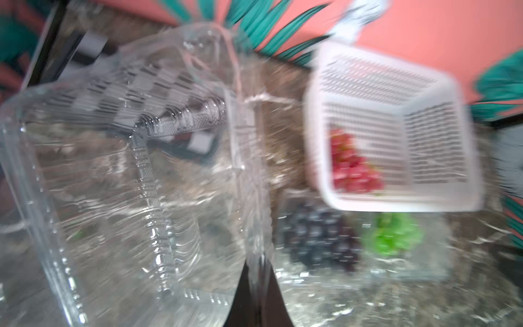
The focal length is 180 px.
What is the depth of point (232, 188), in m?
0.332
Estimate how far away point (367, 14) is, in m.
0.347
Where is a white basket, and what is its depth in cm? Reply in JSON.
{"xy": [395, 102], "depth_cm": 45.2}
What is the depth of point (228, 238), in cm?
31.5
